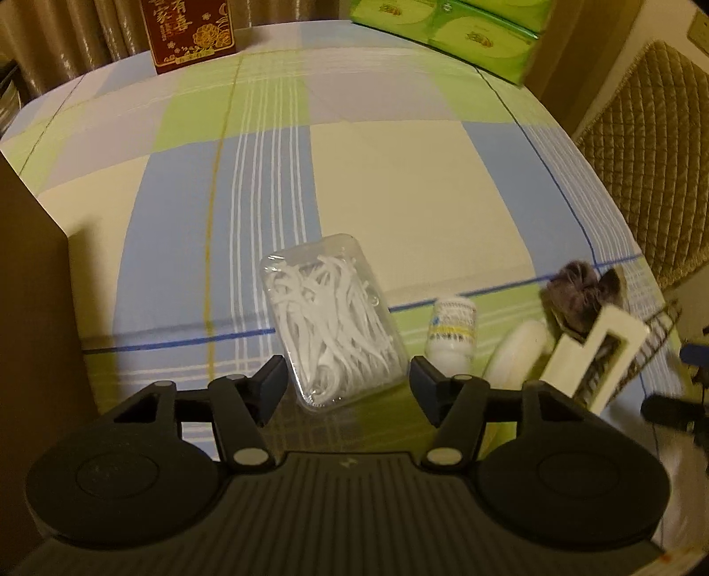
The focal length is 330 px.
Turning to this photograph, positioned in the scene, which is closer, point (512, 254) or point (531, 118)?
point (512, 254)

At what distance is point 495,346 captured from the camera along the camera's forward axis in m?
0.192

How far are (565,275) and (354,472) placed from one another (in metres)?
0.198

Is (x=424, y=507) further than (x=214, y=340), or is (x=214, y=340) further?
(x=214, y=340)

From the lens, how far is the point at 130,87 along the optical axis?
0.304 metres

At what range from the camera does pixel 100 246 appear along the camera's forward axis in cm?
20.4

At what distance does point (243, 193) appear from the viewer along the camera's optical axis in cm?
23.1

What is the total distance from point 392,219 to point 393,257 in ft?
0.103

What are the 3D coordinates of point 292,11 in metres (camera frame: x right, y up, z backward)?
(-0.227, 1.090, -0.982)

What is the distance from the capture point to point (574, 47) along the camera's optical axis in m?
0.461

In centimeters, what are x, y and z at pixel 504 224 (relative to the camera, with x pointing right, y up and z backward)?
(12.1, 4.6, -23.5)

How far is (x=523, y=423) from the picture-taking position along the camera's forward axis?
68mm

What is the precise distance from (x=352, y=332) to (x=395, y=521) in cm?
11.3

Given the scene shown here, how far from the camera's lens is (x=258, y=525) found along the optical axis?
43mm

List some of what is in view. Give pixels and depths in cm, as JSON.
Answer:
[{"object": "white brush", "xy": [516, 352], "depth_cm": 17.3}, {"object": "dark scrunchie", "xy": [576, 297], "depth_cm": 17.0}, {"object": "small white bottle", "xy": [451, 334], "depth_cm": 16.8}]

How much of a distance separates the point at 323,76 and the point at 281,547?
0.381m

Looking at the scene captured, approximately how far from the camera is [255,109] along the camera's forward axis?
278 millimetres

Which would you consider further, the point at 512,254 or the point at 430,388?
the point at 512,254
